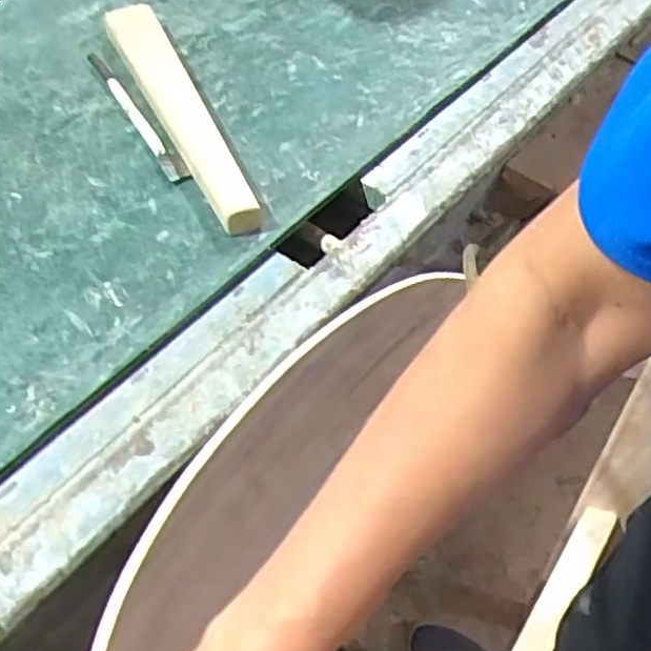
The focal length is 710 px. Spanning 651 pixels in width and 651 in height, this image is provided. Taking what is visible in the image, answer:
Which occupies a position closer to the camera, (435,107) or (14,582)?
(14,582)

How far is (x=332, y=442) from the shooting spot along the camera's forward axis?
0.561 metres

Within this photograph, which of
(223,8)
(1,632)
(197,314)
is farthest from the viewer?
(223,8)

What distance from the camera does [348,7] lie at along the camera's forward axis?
0.790 m

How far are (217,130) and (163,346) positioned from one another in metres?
0.207

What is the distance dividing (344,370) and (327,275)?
3.10 inches

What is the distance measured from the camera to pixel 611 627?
577mm

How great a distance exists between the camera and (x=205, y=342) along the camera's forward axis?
54.2 centimetres

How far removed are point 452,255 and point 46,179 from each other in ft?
1.443

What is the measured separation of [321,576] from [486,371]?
106 millimetres

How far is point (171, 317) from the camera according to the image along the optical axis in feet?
1.781

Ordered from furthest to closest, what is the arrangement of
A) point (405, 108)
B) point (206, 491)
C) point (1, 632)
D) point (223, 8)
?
point (223, 8)
point (405, 108)
point (206, 491)
point (1, 632)

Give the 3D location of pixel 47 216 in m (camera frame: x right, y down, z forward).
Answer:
(-0.236, -0.093, 0.604)

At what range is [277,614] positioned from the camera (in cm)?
28.6

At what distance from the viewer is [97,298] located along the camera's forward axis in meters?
0.557

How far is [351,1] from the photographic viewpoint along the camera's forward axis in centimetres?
79.4

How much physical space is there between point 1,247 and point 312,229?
259mm

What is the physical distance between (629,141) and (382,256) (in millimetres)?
361

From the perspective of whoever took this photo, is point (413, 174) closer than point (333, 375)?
No

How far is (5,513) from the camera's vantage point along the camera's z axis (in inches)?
18.26

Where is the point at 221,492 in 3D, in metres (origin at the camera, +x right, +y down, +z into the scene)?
(-0.073, 0.117, 0.494)

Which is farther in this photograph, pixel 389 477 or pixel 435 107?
pixel 435 107

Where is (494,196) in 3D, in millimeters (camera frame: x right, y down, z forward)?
(196, -149, 814)
